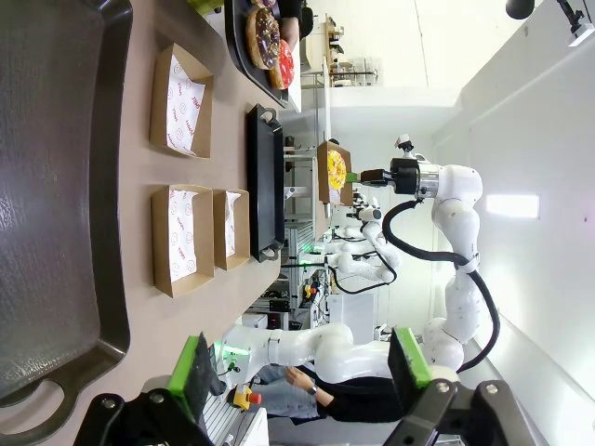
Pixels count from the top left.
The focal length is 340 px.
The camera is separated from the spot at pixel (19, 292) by twenty centimetres.
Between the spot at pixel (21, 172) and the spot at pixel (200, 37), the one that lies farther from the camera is the spot at pixel (200, 37).
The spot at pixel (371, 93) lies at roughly four hundred six centimetres from the camera.
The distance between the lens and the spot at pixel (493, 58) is two hundred seventy-four centimetres.
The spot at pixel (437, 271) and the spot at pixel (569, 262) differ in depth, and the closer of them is the spot at pixel (569, 262).
